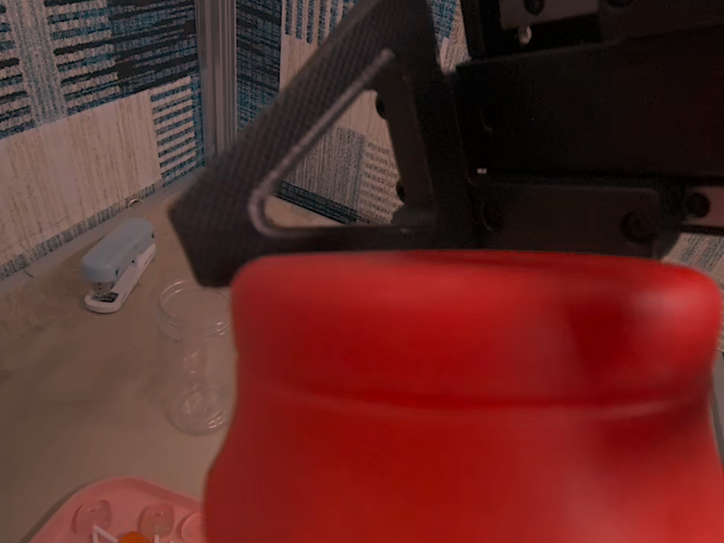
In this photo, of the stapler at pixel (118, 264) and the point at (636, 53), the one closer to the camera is the point at (636, 53).
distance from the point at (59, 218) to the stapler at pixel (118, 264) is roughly 145 millimetres
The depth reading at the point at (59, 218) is 638 millimetres.
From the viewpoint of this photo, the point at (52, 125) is 596 millimetres away.
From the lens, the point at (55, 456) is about 435 millimetres away.
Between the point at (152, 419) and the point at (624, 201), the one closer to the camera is the point at (624, 201).
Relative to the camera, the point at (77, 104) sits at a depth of 613 millimetres.
